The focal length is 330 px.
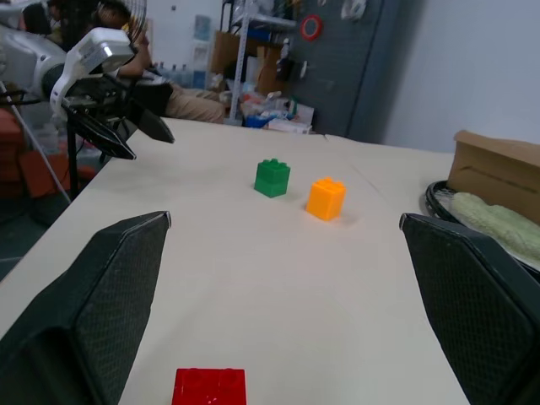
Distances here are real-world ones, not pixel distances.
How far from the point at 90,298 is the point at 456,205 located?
44.4cm

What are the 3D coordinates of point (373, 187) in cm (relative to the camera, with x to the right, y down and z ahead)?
(17.1, -2.2, 53.1)

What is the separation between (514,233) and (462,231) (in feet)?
1.138

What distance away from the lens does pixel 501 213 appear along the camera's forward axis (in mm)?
407

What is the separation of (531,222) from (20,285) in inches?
20.51

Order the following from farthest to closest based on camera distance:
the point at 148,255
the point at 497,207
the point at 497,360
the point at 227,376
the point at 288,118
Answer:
1. the point at 288,118
2. the point at 497,207
3. the point at 227,376
4. the point at 148,255
5. the point at 497,360

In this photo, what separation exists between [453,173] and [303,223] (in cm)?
27.9

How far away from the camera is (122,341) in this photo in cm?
6.8

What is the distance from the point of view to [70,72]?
31.7 centimetres

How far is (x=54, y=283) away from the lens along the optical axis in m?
0.060

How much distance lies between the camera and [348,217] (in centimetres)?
41.3

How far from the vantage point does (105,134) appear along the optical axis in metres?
0.339

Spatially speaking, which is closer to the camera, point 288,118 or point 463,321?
point 463,321

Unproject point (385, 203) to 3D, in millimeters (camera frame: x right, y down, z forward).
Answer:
(171, 3, 476)

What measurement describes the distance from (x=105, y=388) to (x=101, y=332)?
11mm

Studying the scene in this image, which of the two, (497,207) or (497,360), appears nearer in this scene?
(497,360)

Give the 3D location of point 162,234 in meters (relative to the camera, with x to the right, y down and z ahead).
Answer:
(-0.030, 0.009, 0.096)

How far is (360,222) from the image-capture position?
40.6 cm

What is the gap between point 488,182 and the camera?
45.9cm

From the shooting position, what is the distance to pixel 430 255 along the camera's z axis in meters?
0.084

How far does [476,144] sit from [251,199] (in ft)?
1.052

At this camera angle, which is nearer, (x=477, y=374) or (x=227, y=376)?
(x=477, y=374)

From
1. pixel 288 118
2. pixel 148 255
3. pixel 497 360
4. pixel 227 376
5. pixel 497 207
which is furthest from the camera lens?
pixel 288 118
